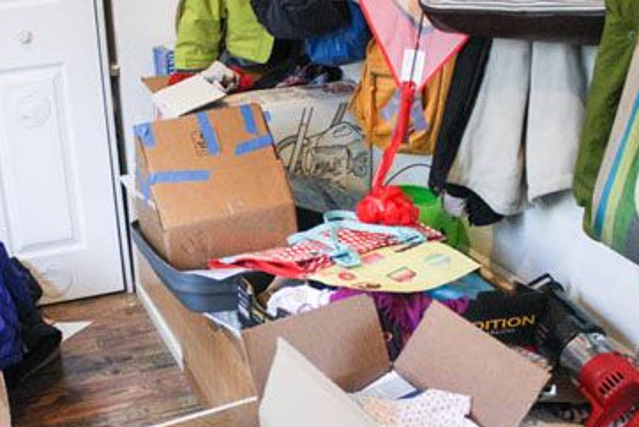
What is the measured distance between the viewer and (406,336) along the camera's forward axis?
5.06 feet

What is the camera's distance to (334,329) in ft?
4.36

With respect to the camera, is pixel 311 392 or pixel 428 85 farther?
pixel 428 85

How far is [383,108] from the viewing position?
1.93 m

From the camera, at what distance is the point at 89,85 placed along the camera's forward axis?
2.50 m

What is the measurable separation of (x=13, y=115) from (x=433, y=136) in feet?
4.52

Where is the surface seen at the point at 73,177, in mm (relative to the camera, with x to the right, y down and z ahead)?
(-799, -118, 2571)

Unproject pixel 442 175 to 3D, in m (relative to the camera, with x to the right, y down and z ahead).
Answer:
(0.24, -0.07, 1.62)

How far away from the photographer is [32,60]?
240 centimetres

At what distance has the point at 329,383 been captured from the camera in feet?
3.37

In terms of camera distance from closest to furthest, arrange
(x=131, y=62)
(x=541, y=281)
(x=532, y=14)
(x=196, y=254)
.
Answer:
(x=532, y=14) < (x=541, y=281) < (x=196, y=254) < (x=131, y=62)

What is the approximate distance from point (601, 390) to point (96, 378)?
1432 millimetres

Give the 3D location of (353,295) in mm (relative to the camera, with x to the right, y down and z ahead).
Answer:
(61, 148, 1461)

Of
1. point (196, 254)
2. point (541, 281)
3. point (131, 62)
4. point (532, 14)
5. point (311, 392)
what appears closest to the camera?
point (311, 392)

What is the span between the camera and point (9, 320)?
1.89 metres

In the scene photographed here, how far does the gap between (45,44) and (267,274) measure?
1.17 m

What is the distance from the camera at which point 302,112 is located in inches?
87.6

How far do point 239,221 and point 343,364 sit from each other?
0.65 meters

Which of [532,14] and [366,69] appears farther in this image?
[366,69]

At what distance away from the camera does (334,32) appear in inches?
81.4

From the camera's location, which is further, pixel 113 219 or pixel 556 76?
pixel 113 219

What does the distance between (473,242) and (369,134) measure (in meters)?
0.36

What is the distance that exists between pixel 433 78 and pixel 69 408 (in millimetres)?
1262
